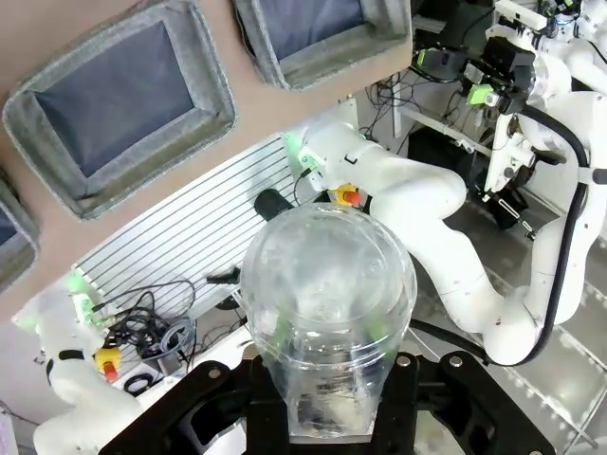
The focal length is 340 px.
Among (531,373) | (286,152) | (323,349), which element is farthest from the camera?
(531,373)

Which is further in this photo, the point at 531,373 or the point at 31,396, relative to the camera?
the point at 531,373

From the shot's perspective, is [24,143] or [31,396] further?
[31,396]

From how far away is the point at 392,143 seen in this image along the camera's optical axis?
2259mm

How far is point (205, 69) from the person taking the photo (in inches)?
17.58

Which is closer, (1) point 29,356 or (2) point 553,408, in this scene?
(1) point 29,356

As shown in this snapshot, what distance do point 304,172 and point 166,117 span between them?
0.452 meters

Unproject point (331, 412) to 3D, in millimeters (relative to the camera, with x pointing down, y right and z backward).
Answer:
(53, 7, -93)

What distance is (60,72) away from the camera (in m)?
0.334

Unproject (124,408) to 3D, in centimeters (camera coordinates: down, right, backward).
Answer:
(30.9, -32.3, -49.3)

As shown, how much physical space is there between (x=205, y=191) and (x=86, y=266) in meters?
0.334

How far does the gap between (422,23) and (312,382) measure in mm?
1924

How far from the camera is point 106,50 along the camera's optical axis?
36.4 centimetres

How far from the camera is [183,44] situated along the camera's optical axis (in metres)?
0.420

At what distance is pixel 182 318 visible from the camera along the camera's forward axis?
3.075ft

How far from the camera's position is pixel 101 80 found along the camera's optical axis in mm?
383

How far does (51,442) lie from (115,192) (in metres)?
0.474

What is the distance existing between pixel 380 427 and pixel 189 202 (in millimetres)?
754

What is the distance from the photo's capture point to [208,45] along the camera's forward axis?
39.6cm

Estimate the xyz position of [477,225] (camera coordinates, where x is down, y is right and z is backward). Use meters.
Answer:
(-0.078, 1.680, -3.121)

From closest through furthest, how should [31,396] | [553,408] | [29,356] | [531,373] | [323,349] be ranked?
[323,349] < [29,356] < [31,396] < [553,408] < [531,373]

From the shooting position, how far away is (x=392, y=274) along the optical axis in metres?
0.099

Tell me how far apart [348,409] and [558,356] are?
2.931 m
